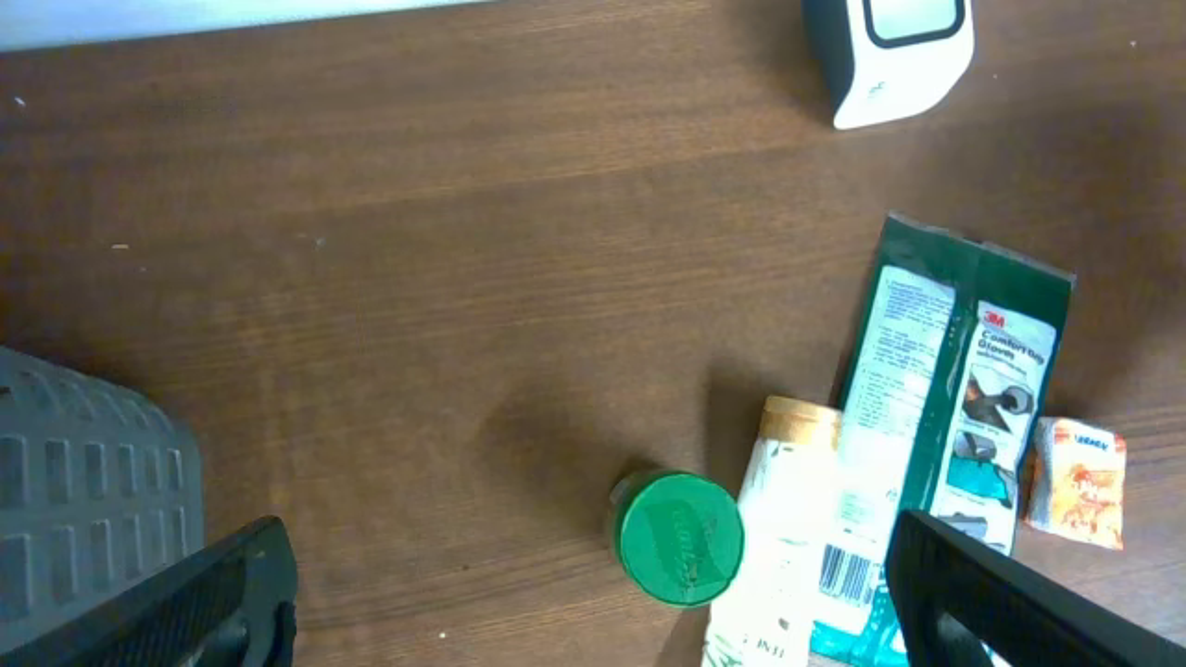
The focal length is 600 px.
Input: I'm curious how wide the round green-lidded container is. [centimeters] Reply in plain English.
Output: A grasp on the round green-lidded container requires a jaw opening of about 6.9 cm.
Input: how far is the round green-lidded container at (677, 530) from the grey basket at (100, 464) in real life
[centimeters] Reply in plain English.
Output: The straight-line distance between the grey basket at (100, 464) and the round green-lidded container at (677, 530) is 26.5 cm.
